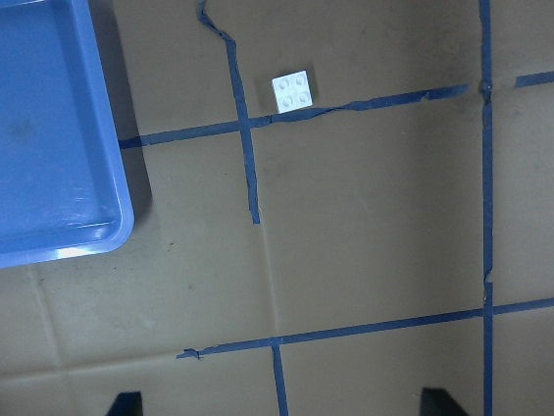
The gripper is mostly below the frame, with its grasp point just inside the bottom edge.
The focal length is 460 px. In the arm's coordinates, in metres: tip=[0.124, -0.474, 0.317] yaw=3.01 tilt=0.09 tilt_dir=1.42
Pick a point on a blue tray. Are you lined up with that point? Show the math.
Blue tray: pixel (28, 186)
Spot straight below the gripper: (257, 227)
Error right in the image ~ -0.234 m
Error up in the image ~ 0.048 m
Image right, in the arm's axes = (cos(yaw), sin(yaw)) = (cos(3.01), sin(3.01)) = (-0.991, 0.131)
Image up, in the arm's axes = (-sin(yaw), cos(yaw)) = (-0.131, -0.991)
Move = error right * image right + error up * image up = -0.234 * (-0.991, 0.131) + 0.048 * (-0.131, -0.991) = (0.226, -0.078) m
Goal = tip + move = (0.124, -0.474) + (0.226, -0.078) = (0.350, -0.552) m
Length of the move = sqrt(0.226**2 + (-0.078)**2) = 0.239 m
Lined up (within 0.02 m)? 0.239 >= 0.02, so no
